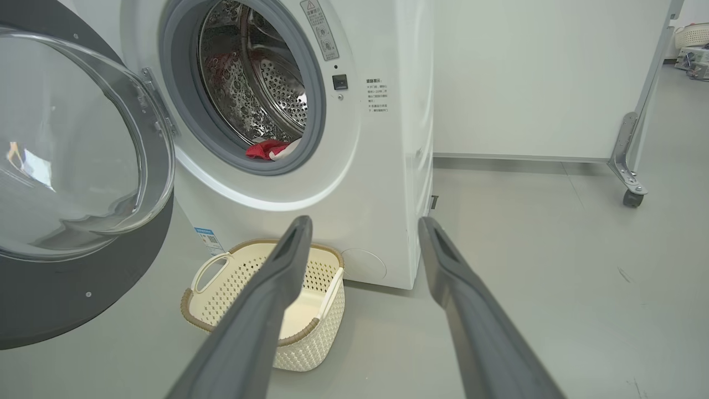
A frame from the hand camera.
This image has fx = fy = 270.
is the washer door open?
Yes, it's swung open to the left.
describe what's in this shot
A gripper faces an open white front-loading washer with some red and white fabric in the drum, and a cream laundry basket sits on the gray floor in front of it.
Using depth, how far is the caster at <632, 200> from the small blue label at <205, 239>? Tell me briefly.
My estimate is 1.155 m.
